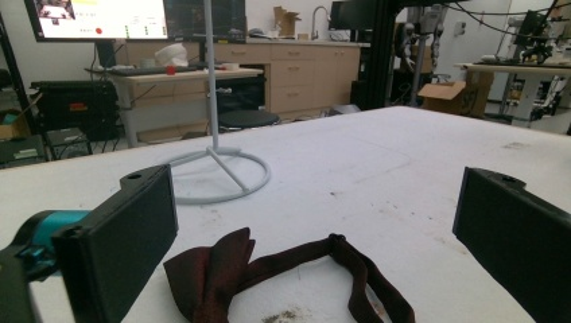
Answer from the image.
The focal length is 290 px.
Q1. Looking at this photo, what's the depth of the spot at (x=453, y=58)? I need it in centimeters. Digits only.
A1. 380.5

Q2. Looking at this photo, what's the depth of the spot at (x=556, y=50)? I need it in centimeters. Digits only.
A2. 207.9

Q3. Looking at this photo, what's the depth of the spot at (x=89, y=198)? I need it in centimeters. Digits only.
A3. 27.3

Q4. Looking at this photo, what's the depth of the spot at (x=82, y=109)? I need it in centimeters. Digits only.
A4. 240.2

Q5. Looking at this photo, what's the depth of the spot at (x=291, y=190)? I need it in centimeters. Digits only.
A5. 29.8

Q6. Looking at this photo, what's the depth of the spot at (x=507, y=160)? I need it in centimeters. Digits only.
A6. 39.5

